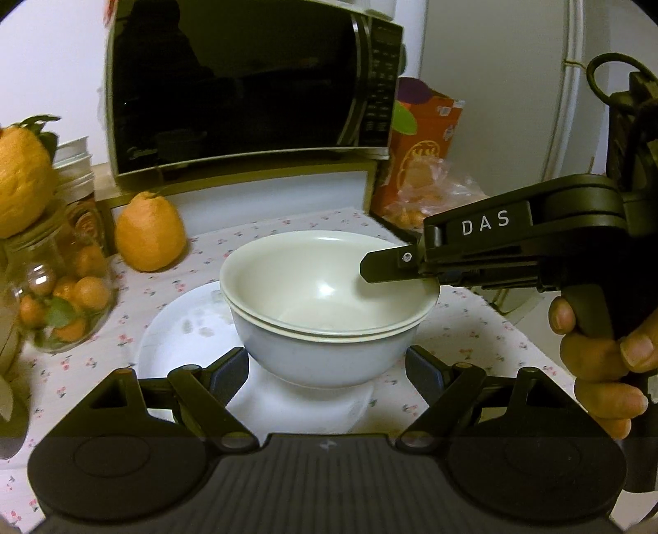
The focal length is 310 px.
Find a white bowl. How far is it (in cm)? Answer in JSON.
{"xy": [300, 282], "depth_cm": 19.2}
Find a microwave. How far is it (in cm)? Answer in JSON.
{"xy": [204, 80], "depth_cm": 28.5}
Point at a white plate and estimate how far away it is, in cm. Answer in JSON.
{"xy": [193, 330], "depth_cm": 23.1}
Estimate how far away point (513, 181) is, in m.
0.649
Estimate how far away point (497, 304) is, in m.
0.790
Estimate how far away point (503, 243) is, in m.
0.092
